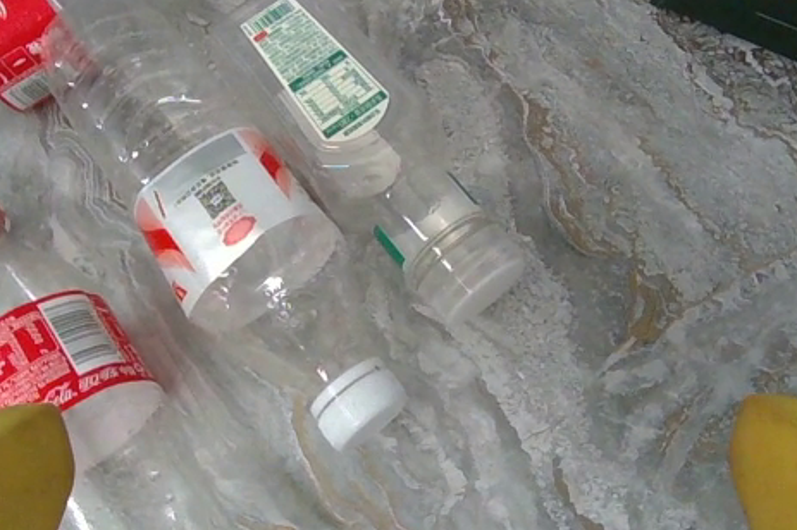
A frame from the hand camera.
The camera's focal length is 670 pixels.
To bring the red-capped bottle at x=33, y=343 to the white-capped bottle at x=212, y=221, should the robot move it toward the left or the right side of the image?
right
Looking at the frame, which way is the red-capped bottle at x=33, y=343 from the white-capped bottle at x=212, y=221, up or down?
down
